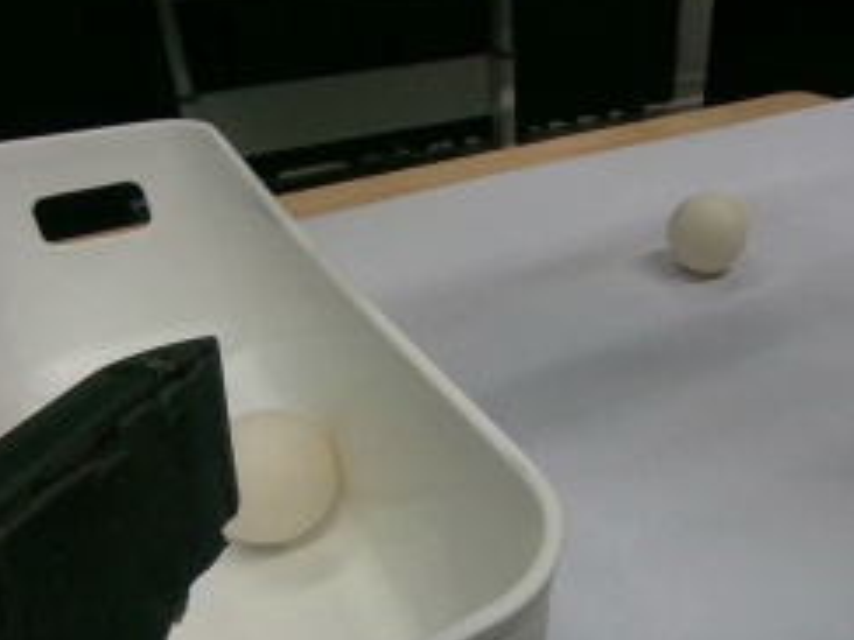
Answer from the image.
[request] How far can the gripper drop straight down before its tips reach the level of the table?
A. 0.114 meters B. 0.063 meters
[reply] A.
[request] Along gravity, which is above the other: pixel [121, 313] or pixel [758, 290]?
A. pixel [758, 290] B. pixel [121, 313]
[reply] B.
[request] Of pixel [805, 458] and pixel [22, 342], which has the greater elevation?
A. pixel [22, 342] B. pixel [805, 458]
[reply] A.
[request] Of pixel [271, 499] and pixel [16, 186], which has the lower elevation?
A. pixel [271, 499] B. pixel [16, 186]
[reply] A.
